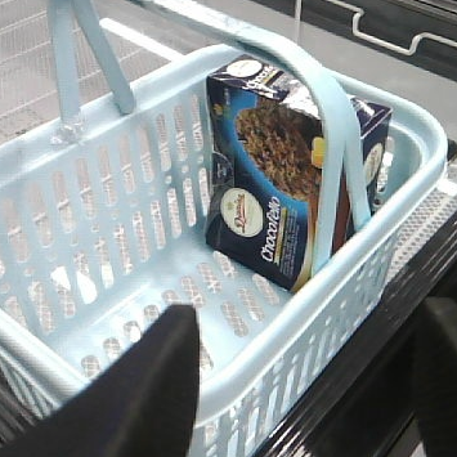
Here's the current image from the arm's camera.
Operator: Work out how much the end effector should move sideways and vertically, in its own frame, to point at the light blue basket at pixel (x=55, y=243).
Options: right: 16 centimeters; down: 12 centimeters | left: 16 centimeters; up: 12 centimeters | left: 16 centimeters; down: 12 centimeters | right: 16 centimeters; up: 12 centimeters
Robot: left: 16 centimeters; down: 12 centimeters
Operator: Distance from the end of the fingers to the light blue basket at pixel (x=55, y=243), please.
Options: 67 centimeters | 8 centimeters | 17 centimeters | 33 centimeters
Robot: 33 centimeters
